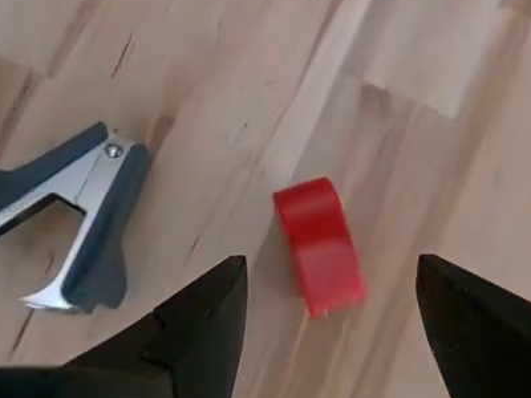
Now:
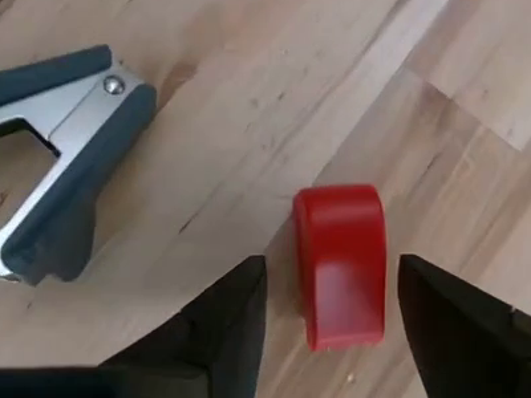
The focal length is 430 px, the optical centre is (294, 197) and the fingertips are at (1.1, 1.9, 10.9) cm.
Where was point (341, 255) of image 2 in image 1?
[314, 239]
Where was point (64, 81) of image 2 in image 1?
[76, 157]
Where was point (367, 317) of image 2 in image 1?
[348, 282]
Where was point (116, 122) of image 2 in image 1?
[122, 178]
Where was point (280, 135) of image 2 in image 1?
[253, 155]
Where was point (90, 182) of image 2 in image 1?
[114, 228]
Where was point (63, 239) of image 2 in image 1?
[102, 275]
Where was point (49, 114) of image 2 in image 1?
[71, 185]
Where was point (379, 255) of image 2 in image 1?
[344, 231]
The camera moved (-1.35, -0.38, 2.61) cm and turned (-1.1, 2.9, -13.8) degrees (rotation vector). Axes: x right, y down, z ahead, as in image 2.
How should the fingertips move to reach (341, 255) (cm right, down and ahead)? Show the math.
Match in image 1: (314, 239)
Lens distortion: small
Without the rotation = (314, 239) rotated by (1.1, -2.9, 13.8) degrees = (283, 232)
Parallax in x = 283 - 341 = -58 px
Pixels from centre = 283 - 294 = -11 px
Depth = (focal length * move right - pixels from centre * move ahead) / parallax = (430 * (-1.35) - (-11) * 2.61) / (-58) = (-580.5 - (-28.71)) / (-58) = -551.79 / (-58) = 9.5 cm
Right of the camera = (x - centre x) * depth / focal length = (341 - 294) * 9.5 / 430 = 1.0 cm
Down from the camera = (y - centre y) * depth / focal length = (255 - 197) * 9.5 / 430 = 1.3 cm
Offset = (right, down, depth) - fingertips = (1.0, 1.3, 9.5) - (1.1, 1.9, 10.9) = (-0.1, -0.6, -1.4) cm
Between the fingers? maybe
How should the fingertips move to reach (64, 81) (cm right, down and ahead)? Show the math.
Match in image 1: (76, 157)
Lens distortion: small
Without the rotation = (76, 157) rotated by (1.1, -2.9, 13.8) degrees = (65, 92)
Parallax in y = 92 - 81 = 11 px
Pixels from centre = 92 - 197 = -105 px
Depth = (focal length * move down - pixels from centre * move ahead) / parallax = (430 * (-0.38) - (-105) * 2.61) / 11 = (-163.4 - (-274.05)) / 11 = 110.65 / 11 = 10.1 cm
Right of the camera = (x - centre x) * depth / focal length = (64 - 294) * 10.1 / 430 = -5.4 cm
Down from the camera = (y - centre y) * depth / focal length = (81 - 197) * 10.1 / 430 = -2.7 cm
Offset = (right, down, depth) - fingertips = (-5.4, -2.7, 10.1) - (1.1, 1.9, 10.9) = (-6.5, -4.6, -0.8) cm
Between the fingers? no
